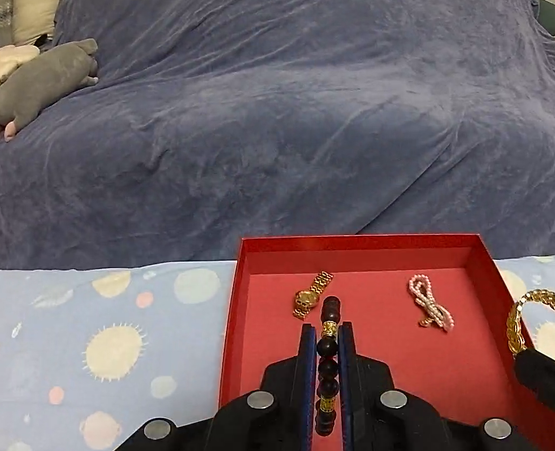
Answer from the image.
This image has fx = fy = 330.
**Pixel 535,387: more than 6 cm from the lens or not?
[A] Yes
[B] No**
A

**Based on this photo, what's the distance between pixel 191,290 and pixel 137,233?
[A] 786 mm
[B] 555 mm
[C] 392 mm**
B

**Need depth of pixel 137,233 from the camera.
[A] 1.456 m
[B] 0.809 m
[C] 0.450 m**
B

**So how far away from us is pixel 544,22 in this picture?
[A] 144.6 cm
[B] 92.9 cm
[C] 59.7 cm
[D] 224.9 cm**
B

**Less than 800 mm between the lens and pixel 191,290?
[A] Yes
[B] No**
A

